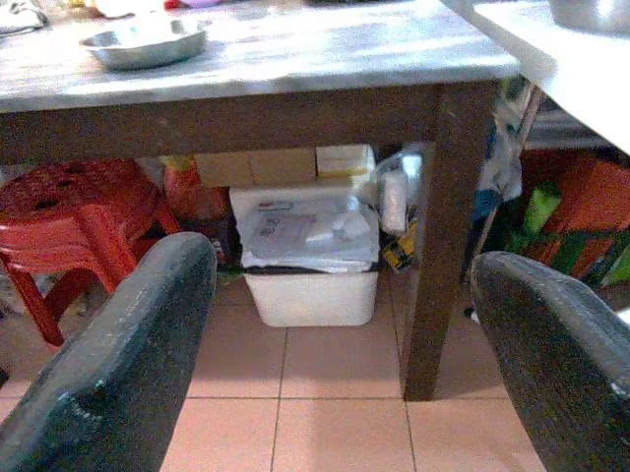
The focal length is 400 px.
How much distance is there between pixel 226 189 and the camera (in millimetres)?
1125

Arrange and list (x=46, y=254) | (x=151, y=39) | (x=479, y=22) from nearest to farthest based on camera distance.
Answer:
(x=151, y=39), (x=479, y=22), (x=46, y=254)

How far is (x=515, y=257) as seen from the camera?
9.3 cm

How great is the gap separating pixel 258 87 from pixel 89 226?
50.7 cm

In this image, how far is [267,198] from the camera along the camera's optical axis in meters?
1.058

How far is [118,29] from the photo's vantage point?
0.527 metres

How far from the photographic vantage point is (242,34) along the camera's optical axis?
57.7 cm

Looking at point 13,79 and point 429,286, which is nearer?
point 13,79

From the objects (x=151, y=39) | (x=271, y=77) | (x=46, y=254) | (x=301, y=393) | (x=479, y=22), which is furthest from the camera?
(x=301, y=393)

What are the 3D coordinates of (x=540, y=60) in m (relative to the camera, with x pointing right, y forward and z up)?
(0.252, 0.449, 0.200)

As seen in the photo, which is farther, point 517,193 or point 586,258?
point 586,258

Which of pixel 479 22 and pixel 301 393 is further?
pixel 301 393

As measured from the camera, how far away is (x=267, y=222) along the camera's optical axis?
97.9 cm

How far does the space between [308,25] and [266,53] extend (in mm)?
167

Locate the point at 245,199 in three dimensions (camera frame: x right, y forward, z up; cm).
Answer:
(-19.6, 106.8, 9.9)

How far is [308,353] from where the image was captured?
1006mm

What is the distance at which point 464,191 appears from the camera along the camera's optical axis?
1.706ft

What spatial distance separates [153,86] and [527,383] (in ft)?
1.460

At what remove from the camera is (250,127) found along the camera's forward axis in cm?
45.6

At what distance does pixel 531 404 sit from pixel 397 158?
1031 mm

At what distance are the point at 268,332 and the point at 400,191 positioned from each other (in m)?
0.505

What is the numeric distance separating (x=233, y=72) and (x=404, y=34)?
0.237 meters

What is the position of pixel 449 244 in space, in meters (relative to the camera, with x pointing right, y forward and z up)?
(0.191, 0.582, -0.012)
